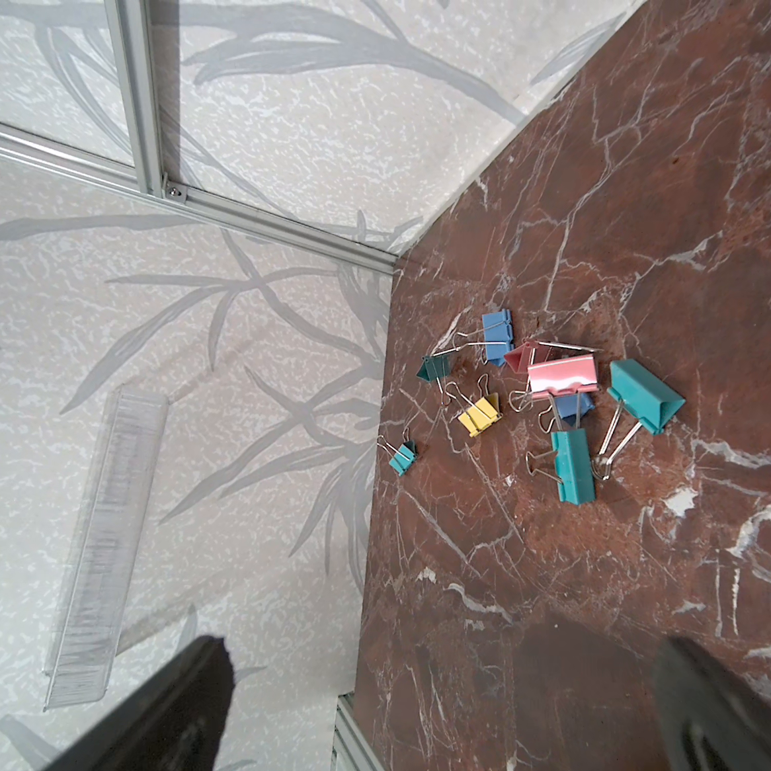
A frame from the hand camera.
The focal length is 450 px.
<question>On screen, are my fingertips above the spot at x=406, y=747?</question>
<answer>Yes.</answer>
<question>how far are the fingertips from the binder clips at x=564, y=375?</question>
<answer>Measured from the fingertips, the binder clips at x=564, y=375 is 275 mm away.</answer>
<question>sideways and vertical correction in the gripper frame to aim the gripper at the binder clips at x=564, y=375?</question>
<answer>To line the gripper up with the binder clips at x=564, y=375 in its own frame, it should move 94 mm to the right and 50 mm down.</answer>
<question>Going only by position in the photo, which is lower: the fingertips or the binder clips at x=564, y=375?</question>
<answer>The fingertips are lower in the photo.</answer>
